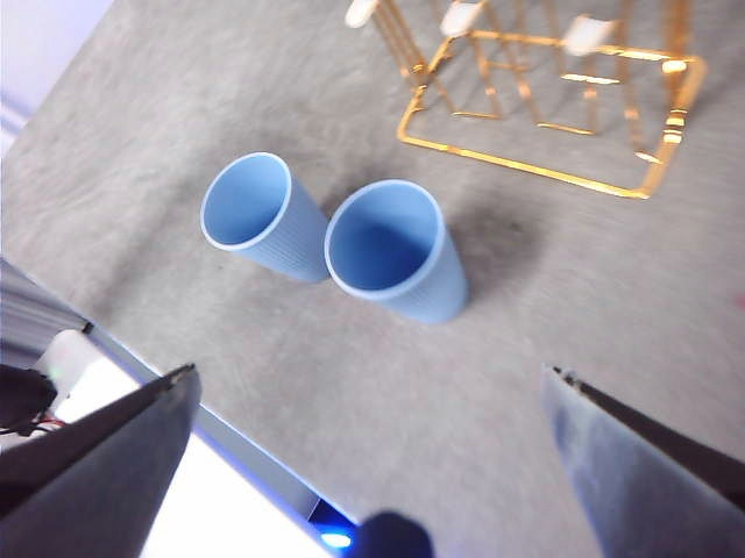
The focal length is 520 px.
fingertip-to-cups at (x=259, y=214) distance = 0.354 metres
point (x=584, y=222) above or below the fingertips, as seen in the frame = above
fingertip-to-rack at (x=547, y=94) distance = 0.391 metres
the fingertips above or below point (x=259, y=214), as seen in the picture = below
